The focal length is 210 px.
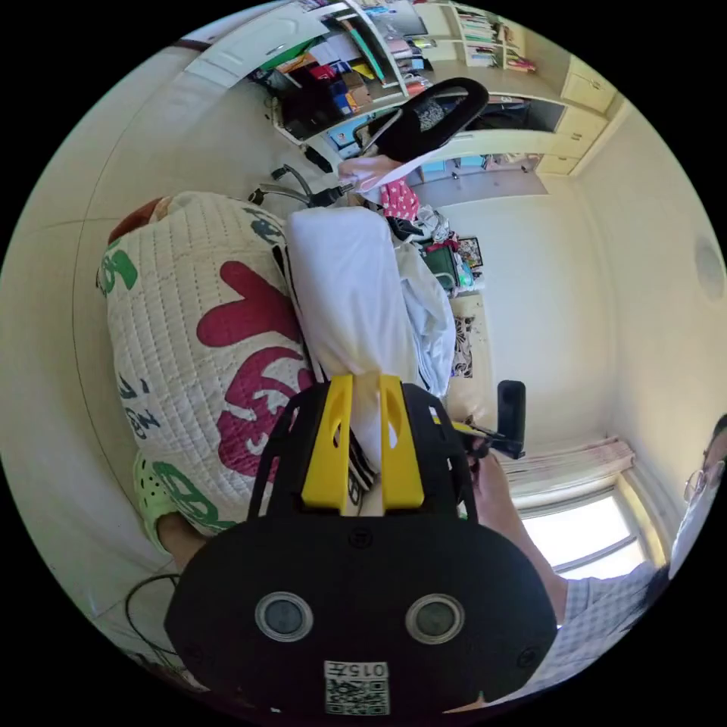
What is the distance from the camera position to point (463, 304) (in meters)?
2.47

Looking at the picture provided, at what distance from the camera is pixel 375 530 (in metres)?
0.05

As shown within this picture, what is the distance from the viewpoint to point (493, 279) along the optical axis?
2.20 meters
